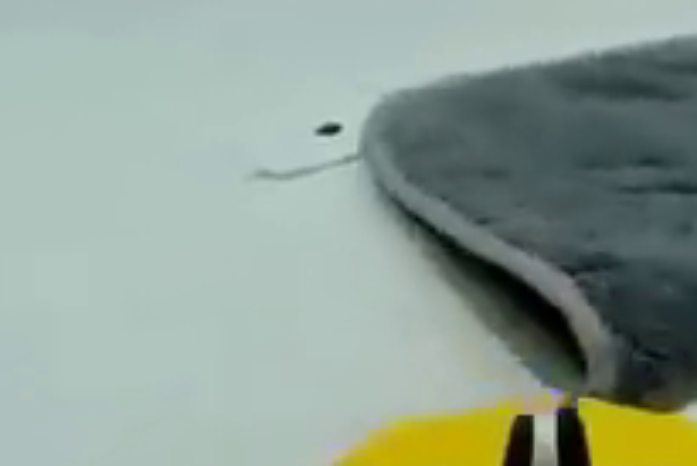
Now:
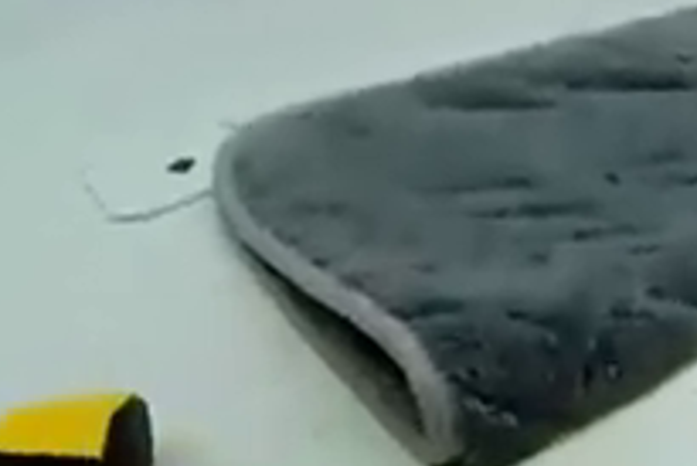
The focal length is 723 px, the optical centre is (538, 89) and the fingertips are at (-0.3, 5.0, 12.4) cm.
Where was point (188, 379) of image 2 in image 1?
[347, 327]
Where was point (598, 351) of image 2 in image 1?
out of view
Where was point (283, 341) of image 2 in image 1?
[438, 294]
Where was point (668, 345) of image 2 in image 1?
out of view
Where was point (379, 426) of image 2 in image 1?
[531, 374]
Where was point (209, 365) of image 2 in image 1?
[366, 314]
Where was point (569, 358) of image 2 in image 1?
out of view
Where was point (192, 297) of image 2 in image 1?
[345, 252]
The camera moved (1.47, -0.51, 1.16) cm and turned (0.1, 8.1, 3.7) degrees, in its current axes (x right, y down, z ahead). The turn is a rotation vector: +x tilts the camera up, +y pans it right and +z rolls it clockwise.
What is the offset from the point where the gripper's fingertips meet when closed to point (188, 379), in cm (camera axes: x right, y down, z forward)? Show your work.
Match in image 1: (347, 327)
Lens distortion: too large to triangulate
Estimated depth: about 13.8 cm
Right of the camera: about -7.8 cm
Down from the camera: about 6.4 cm
Offset = (right, down, depth) - fingertips = (-7.8, 6.4, 13.8) - (-0.3, 5.0, 12.4) = (-7.5, 1.4, 1.4) cm
Between the fingers? no
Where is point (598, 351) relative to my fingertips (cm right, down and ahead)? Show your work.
Match in image 1: out of view, so can't triangulate
Estimated depth: about 13.4 cm
Right of the camera: about 1.2 cm
Down from the camera: about 5.1 cm
Offset = (right, down, depth) - fingertips = (1.2, 5.1, 13.4) - (-0.3, 5.0, 12.4) = (1.5, 0.1, 1.0) cm
Between the fingers? maybe
